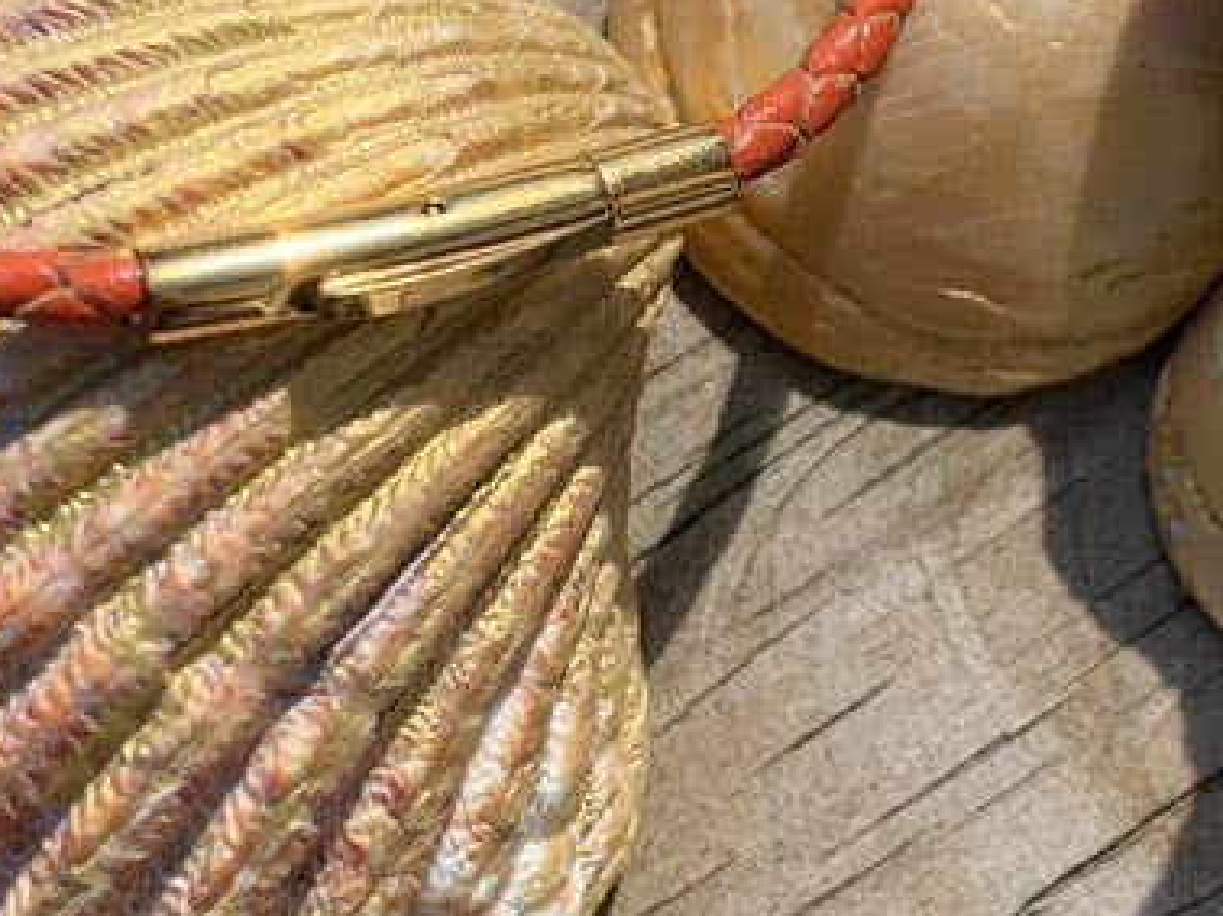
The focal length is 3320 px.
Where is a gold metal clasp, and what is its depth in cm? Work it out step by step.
Position in the image: (438, 237)
Edge pixels: (147, 309), (729, 173)
Size in the image = √((729 − 147)² + (309 − 173)²) = 598 px
True size ≈ 2.6 cm
Depth = focal length × true size ÷ size in the image = 3320 × 2.6 ÷ 598 = 14.4 cm
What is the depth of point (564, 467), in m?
0.15
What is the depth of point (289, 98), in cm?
15.3
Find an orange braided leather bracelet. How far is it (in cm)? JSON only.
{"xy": [266, 260], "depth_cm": 14.4}
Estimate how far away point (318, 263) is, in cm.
14.4
